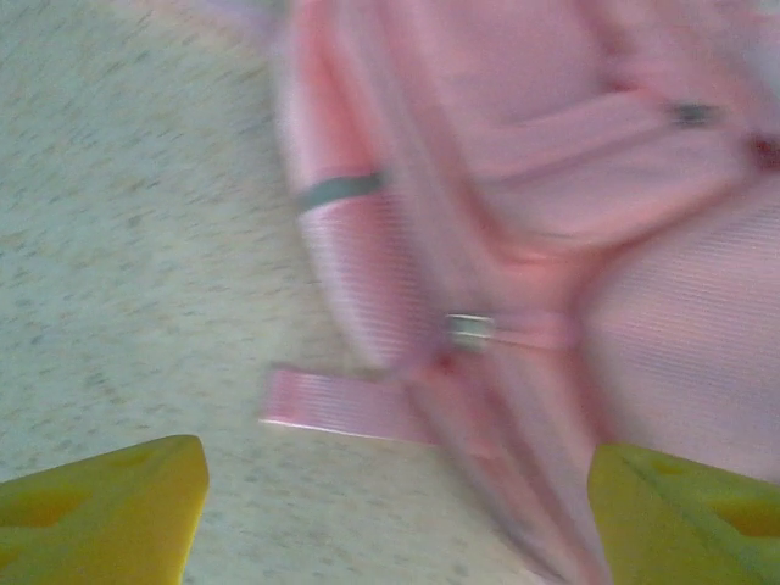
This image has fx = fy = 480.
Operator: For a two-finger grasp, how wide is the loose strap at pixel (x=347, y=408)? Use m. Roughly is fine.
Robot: Approx. 0.03 m
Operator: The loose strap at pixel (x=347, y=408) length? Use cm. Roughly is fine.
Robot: Approx. 7 cm
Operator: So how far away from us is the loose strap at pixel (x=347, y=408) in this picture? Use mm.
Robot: Approx. 234 mm
